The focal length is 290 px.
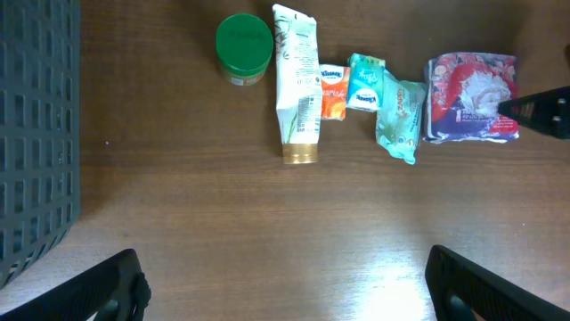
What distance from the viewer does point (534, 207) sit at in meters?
0.500

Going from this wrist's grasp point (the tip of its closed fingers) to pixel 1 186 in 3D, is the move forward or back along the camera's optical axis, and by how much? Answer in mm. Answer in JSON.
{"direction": "forward", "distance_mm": 132}

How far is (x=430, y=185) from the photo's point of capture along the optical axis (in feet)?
1.528

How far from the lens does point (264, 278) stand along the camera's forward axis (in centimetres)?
42.6

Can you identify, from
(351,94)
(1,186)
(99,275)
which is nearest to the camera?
(99,275)

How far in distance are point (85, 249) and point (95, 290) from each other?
1.286 feet

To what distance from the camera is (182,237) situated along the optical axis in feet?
1.329

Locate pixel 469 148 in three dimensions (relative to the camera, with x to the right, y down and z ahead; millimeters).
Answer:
(304, -21, 476)

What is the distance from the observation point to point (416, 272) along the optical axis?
0.466 meters

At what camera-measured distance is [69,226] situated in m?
0.357

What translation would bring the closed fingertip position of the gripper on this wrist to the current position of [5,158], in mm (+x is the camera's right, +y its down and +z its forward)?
(-225, -36, 135)

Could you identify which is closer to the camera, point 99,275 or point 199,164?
point 99,275

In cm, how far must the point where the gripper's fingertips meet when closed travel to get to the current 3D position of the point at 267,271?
35.6

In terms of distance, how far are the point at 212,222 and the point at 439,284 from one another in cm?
36.1

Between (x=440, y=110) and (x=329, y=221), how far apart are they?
0.748 ft

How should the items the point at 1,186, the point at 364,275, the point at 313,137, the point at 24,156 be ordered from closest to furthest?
the point at 1,186, the point at 24,156, the point at 313,137, the point at 364,275

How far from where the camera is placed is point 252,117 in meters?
0.417

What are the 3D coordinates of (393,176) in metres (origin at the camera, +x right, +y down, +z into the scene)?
(0.168, 0.025, 0.455)

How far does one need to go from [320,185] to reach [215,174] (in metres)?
0.154

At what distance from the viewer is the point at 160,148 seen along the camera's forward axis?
0.397 meters

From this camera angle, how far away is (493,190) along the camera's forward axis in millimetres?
486

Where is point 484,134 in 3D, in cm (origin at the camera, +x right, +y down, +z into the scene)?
(28.8, -3.9, 41.5)

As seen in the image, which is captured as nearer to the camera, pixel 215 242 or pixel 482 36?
pixel 215 242

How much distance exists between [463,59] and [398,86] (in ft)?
0.320

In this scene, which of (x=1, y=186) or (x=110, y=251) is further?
(x=110, y=251)

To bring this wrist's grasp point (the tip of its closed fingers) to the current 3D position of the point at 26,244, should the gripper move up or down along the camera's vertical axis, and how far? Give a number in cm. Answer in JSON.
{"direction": "down", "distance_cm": 4.3}

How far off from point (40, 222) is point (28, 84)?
0.442 feet
